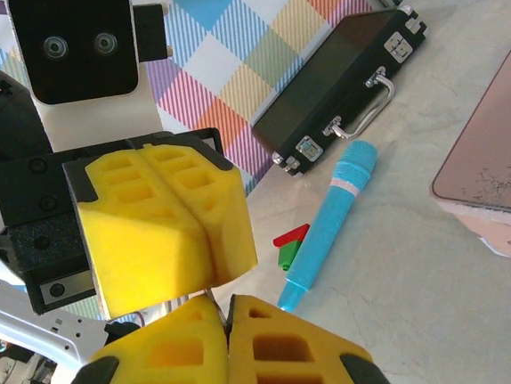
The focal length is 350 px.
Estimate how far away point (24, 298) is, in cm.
43.3
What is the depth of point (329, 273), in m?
0.418
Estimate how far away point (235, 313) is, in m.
0.079
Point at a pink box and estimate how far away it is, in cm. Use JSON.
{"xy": [483, 167], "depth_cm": 23.8}
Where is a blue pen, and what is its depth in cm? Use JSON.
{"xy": [329, 220], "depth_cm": 43.0}
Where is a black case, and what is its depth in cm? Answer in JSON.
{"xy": [333, 86], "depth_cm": 53.7}
